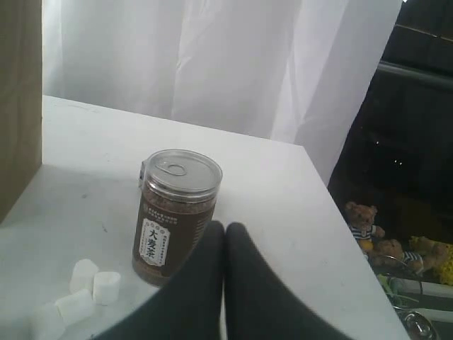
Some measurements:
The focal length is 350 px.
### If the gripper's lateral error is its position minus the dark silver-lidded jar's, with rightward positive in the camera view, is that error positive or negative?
Positive.

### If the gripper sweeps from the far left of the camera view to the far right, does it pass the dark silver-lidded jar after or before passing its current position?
Before.

